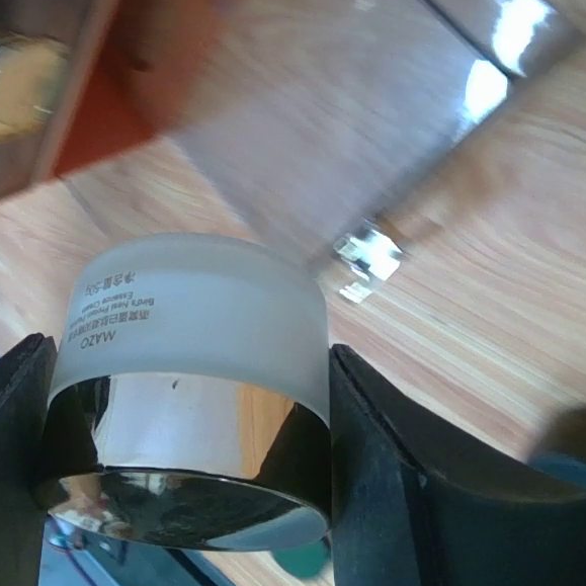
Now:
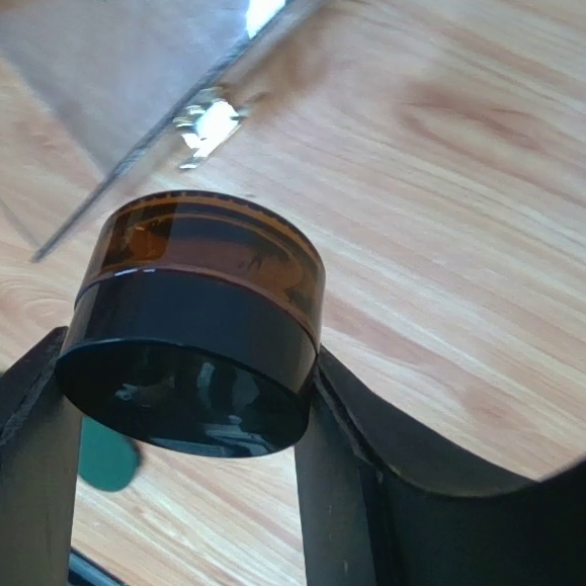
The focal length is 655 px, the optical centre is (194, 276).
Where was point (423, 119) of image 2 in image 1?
out of view
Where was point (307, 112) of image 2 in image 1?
[491, 237]
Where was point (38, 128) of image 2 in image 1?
[228, 233]
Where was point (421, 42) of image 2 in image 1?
out of view
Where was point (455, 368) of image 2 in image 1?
out of view
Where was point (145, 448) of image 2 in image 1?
hidden
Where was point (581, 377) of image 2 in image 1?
out of view
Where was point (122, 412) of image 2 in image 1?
moved
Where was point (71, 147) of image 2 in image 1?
hidden
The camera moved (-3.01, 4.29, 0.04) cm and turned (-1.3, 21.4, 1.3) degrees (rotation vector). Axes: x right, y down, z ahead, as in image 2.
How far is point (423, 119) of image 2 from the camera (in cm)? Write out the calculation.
In image 1: out of view, so can't triangulate
Depth by eye ≈ 23.7 cm
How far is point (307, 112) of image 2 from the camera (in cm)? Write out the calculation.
In image 1: (491, 237)
Lens distortion: small
With the camera's turn undone = (491, 237) rotated by (1.3, -21.4, -1.3) degrees = (227, 222)
Disparity in y = 222 - 112 = 110 px
Pixels from centre = 222 - 276 = -54 px
Depth = (focal length × move down - pixels from centre × move ahead) / disparity = (655 × 4.29 - (-54) × 0.04) / 110 = (2809.95 - (-2.16)) / 110 = 2812.11 / 110 = 25.6 cm
